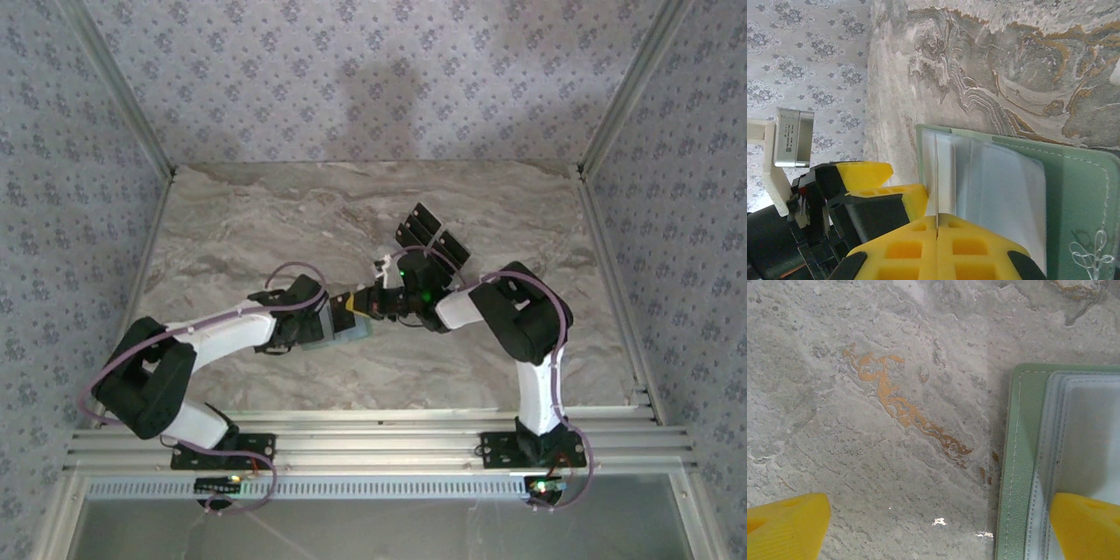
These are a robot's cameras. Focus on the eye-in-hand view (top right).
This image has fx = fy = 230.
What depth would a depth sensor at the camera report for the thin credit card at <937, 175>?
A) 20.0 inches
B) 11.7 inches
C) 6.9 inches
C
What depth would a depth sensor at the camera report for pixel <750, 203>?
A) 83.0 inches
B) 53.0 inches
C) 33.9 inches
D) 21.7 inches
D
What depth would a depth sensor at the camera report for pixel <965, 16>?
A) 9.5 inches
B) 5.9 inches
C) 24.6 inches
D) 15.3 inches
B
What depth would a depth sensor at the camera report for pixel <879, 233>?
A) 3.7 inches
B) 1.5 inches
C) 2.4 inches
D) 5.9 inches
D
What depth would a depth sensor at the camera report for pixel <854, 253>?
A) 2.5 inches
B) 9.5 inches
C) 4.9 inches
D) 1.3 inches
A
